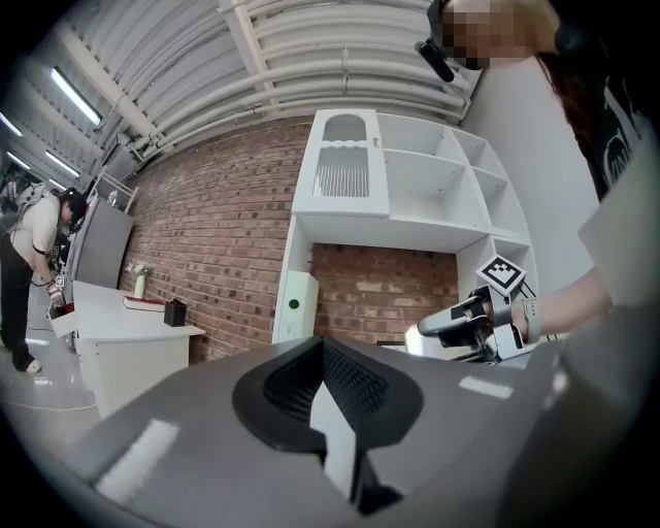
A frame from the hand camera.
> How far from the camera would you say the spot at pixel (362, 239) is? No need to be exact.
0.62 m.
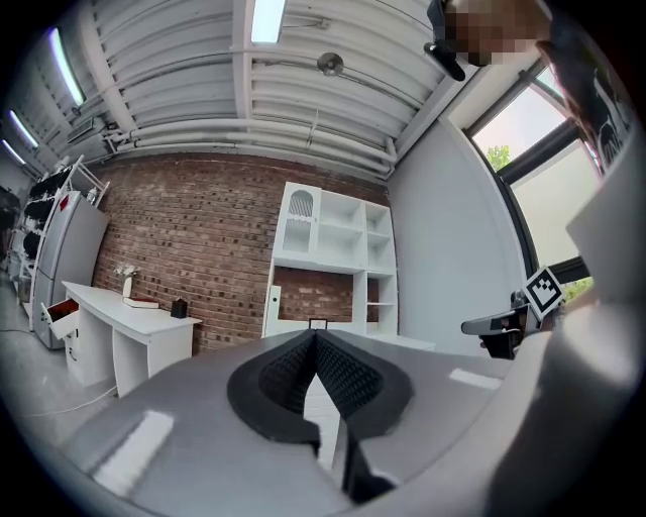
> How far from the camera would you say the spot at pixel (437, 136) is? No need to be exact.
1.19 m.
